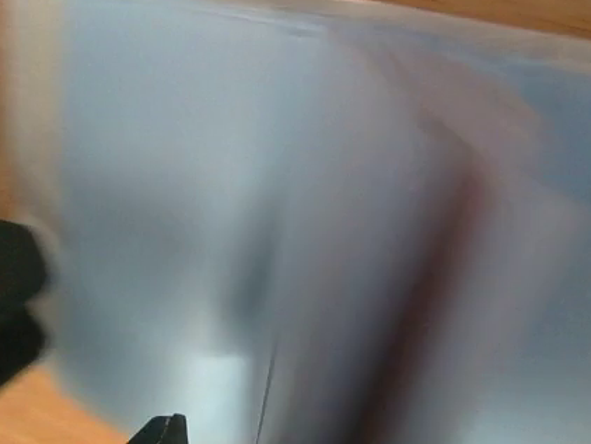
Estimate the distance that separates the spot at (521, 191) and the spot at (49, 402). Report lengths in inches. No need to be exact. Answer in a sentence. Between the spot at (521, 191) and the spot at (49, 402), the distance is 5 inches.
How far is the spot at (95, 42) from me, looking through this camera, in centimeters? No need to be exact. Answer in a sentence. From the lens, the spot at (95, 42) is about 11 centimeters away.
